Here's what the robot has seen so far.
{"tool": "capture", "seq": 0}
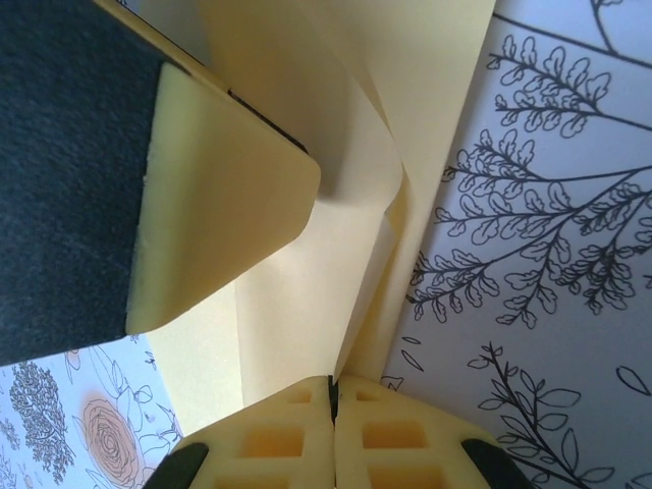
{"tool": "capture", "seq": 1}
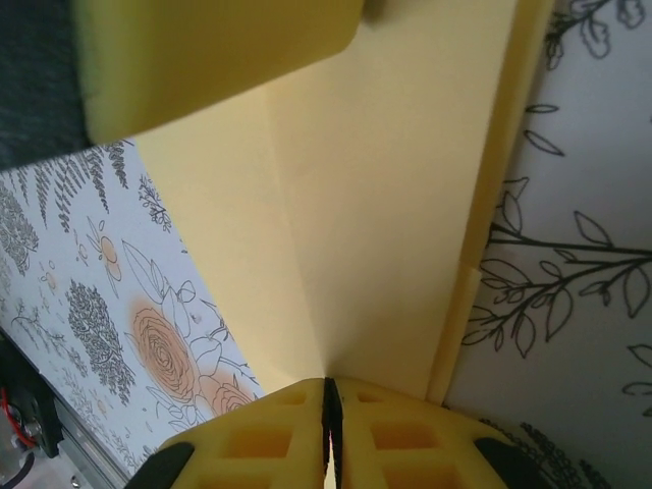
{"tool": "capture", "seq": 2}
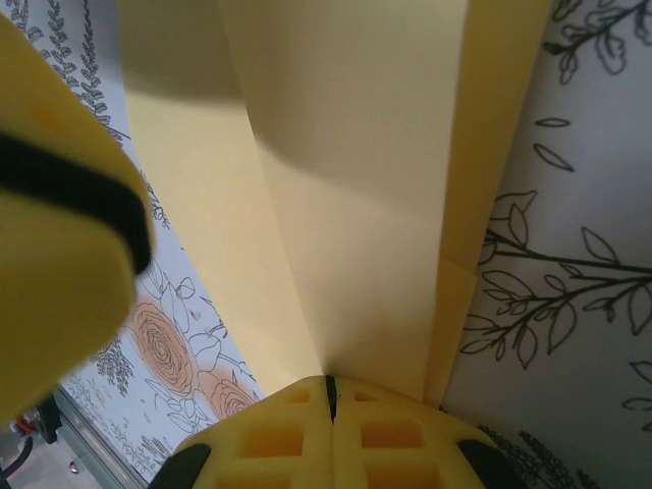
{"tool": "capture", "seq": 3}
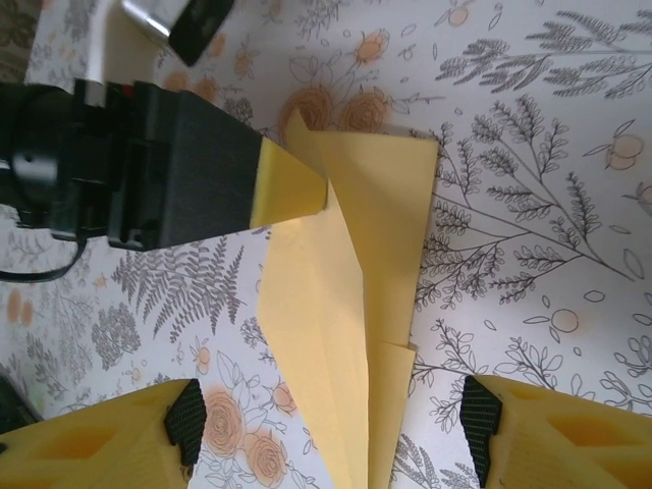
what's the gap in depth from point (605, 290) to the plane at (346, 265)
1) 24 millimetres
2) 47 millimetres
2

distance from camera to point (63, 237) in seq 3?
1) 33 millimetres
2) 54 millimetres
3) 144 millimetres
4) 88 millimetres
3

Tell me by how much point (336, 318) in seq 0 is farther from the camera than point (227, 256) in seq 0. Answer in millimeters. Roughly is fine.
29 millimetres

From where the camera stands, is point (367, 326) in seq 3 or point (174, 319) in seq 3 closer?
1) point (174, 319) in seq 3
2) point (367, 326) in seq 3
2

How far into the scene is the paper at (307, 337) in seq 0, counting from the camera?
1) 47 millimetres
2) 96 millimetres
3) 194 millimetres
2

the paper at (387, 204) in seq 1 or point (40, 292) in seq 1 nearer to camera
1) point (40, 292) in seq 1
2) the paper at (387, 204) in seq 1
2

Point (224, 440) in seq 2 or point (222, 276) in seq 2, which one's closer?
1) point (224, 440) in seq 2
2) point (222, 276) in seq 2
1

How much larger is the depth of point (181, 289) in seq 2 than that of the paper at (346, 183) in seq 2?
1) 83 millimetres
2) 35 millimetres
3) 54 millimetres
3

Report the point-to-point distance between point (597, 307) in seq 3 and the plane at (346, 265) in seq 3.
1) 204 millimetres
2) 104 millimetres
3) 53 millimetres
2

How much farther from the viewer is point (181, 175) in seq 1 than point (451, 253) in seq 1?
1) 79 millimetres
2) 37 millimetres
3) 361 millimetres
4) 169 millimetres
2

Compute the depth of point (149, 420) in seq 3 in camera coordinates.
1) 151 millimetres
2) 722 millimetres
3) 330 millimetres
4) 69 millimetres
4

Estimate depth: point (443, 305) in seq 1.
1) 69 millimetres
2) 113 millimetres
1

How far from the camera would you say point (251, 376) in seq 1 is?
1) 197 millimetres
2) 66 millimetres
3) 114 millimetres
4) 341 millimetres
3

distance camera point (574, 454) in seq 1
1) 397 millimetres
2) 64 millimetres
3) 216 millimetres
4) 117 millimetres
2

